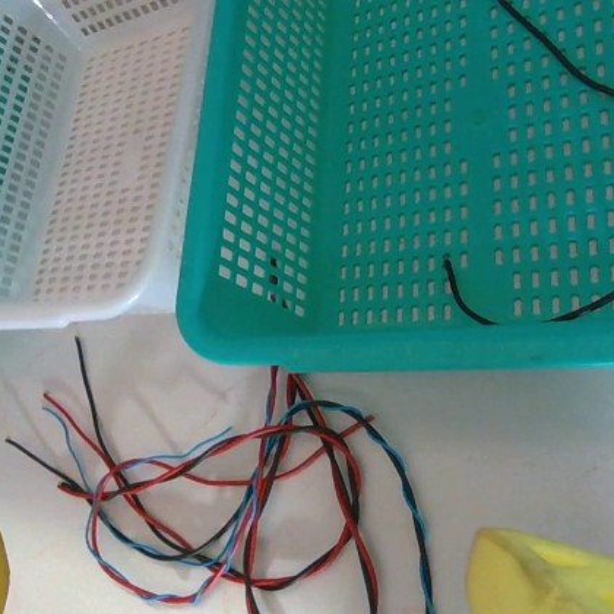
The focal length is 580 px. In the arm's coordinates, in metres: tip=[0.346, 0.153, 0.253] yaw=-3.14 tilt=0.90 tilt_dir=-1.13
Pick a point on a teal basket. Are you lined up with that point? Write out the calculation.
Teal basket: pixel (379, 161)
Spot straight below the gripper: (454, 550)
Offset right in the picture ~ -0.020 m
Offset up in the picture ~ 0.237 m
Picture right, in the arm's axes = (cos(yaw), sin(yaw)) = (cos(-3.14), sin(-3.14)) = (-1.000, -0.002)
Picture up, in the arm's axes = (-sin(yaw), cos(yaw)) = (0.002, -1.000)
Move = offset right * picture right + offset up * picture up = -0.020 * (-1.000, -0.002) + 0.237 * (0.002, -1.000) = (0.020, -0.237) m
New position = tip + move = (0.346, 0.153) + (0.020, -0.237) = (0.366, -0.084) m
Length of the move = sqrt(0.020**2 + (-0.237)**2) = 0.238 m
Lined up (within 0.02 m)? 0.238 >= 0.02, so no
